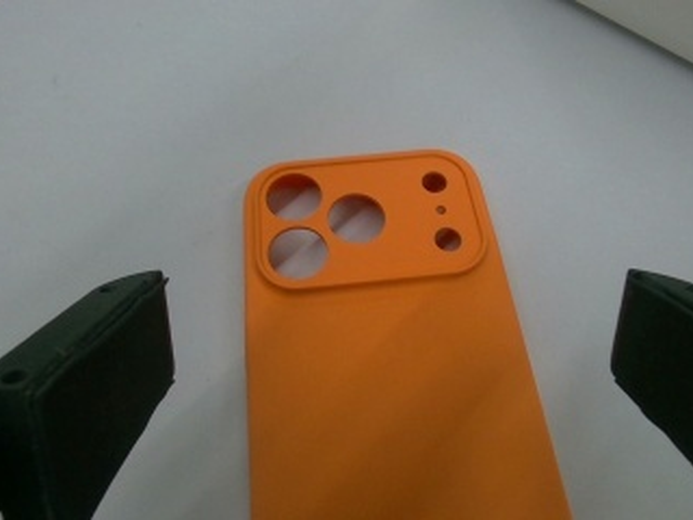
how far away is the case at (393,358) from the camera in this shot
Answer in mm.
Close to 126 millimeters.
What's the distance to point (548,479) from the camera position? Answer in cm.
The depth is 11.4 centimeters.
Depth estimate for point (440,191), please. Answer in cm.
About 14.8 centimeters from the camera.
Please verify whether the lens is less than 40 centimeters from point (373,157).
Yep
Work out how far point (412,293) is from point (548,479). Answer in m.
~0.057 meters
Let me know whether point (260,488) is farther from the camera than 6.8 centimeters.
Yep
